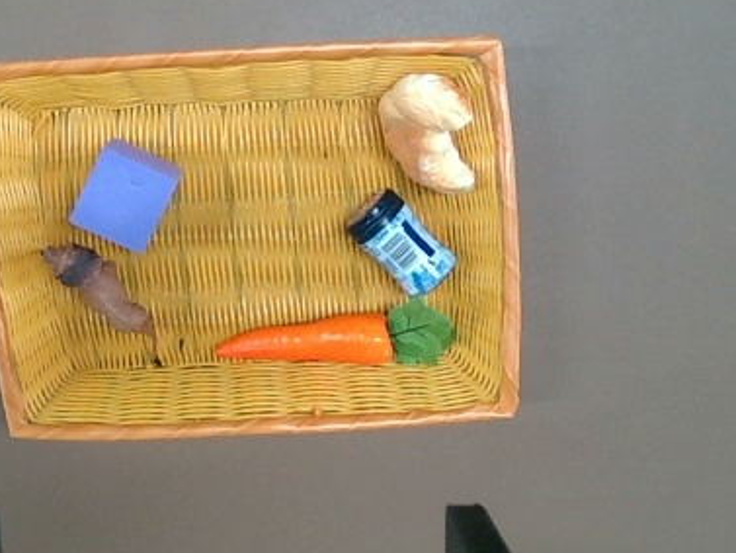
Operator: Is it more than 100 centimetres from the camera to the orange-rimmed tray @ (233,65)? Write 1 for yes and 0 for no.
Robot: 0
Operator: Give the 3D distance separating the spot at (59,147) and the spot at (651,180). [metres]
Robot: That's roughly 0.471 metres.
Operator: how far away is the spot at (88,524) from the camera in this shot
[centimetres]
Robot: Maybe 63.6 centimetres.
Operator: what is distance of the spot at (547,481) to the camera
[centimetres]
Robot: Around 67.4 centimetres.
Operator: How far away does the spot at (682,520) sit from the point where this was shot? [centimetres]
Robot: It's 69.4 centimetres away.
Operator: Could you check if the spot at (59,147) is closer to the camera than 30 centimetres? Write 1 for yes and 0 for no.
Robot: 0
